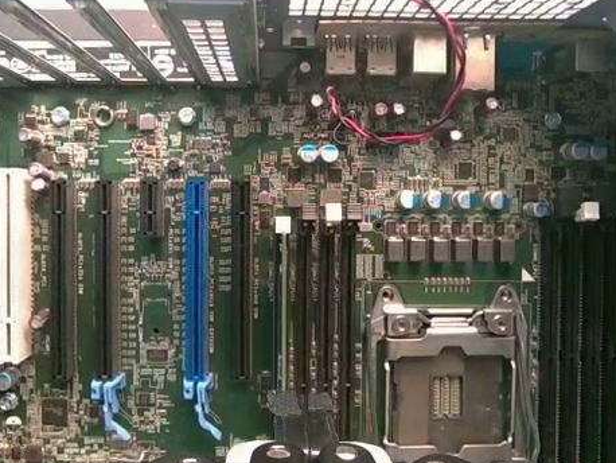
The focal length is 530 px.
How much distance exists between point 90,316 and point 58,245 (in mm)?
37

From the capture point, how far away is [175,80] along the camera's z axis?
0.750ft

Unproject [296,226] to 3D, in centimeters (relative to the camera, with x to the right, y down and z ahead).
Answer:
(-0.5, -0.2, 24.3)

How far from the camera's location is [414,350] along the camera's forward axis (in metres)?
0.24

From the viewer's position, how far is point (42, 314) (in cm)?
23.2

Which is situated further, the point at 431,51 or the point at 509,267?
the point at 509,267

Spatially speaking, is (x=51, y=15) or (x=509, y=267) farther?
(x=509, y=267)

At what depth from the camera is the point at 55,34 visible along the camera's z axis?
0.16m

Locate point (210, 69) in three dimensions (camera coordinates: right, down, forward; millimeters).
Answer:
(-39, -64, 205)

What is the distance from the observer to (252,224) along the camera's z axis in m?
0.24

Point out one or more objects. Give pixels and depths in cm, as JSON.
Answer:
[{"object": "processor socket", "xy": [448, 380], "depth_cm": 25.5}]

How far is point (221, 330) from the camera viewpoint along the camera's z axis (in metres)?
0.25

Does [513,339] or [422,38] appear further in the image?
[513,339]

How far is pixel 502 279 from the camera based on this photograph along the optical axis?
255 millimetres

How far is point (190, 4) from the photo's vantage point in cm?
13.3

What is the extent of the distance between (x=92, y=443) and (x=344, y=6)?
0.22m

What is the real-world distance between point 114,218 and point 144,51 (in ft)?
0.27

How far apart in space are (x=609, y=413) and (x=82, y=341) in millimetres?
250
